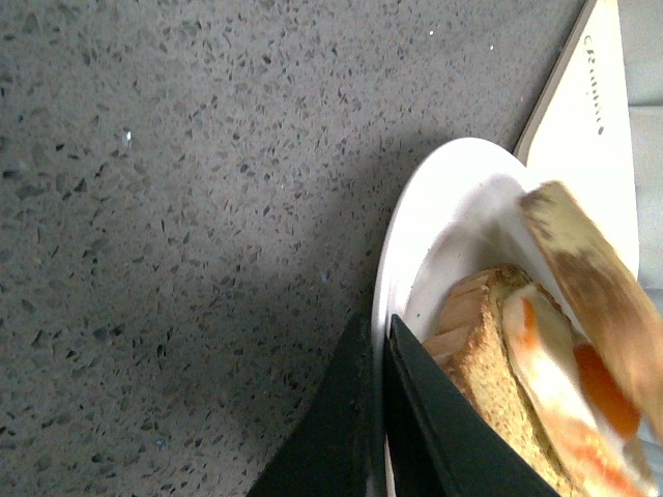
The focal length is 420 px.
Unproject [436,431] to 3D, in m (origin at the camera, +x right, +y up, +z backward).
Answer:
(0.016, -0.028, -0.064)

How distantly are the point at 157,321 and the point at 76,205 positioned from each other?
0.030m

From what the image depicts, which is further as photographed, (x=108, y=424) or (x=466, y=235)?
(x=466, y=235)

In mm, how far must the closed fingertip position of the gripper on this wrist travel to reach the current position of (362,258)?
46

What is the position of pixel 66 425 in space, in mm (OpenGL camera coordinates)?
(-52, -33, -80)

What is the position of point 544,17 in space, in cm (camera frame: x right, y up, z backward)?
(14.1, 15.7, -27.1)

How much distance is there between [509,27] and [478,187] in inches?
5.12

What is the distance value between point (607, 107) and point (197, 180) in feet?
1.462

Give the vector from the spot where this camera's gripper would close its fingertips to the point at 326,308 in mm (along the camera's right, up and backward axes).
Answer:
(-10, 4, -29)

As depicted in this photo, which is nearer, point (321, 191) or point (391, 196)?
point (321, 191)

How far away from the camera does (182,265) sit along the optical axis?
3.76 inches

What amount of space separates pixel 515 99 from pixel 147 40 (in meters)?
0.217

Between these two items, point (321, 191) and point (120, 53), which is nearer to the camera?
point (120, 53)

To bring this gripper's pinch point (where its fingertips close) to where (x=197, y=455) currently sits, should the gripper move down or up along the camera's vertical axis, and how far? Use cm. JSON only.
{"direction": "down", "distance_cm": 2.8}

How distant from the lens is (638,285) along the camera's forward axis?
0.138 meters

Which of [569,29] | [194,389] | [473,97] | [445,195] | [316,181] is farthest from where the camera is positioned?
[569,29]

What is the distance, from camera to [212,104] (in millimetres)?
99

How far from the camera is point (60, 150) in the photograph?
7.7 cm

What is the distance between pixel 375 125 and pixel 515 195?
0.238ft

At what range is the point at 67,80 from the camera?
0.077m

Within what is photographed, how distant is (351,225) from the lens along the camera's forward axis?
13.8 cm

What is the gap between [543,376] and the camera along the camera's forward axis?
135 millimetres

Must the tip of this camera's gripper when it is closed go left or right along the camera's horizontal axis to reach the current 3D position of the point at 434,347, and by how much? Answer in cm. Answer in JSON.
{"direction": "right", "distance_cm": 2.5}

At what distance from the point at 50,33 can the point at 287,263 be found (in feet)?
0.238

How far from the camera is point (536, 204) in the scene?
0.520ft

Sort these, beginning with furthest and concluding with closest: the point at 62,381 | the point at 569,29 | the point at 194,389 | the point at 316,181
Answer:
the point at 569,29 → the point at 316,181 → the point at 194,389 → the point at 62,381

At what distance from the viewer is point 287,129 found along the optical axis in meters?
0.117
